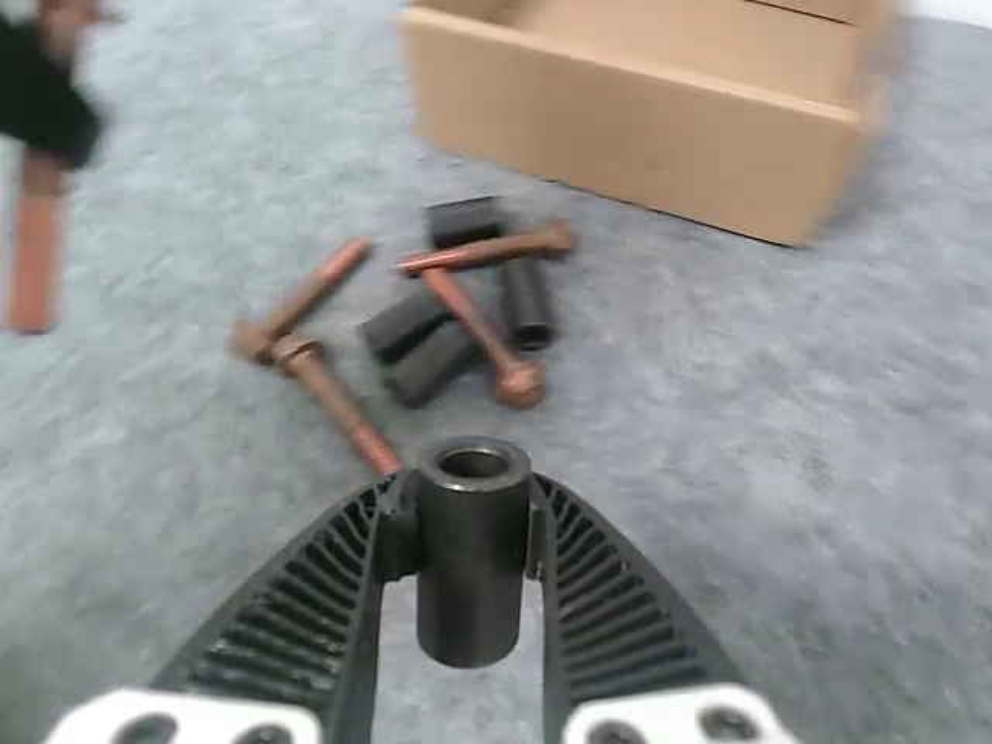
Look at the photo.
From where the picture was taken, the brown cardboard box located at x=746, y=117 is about 26 cm away.
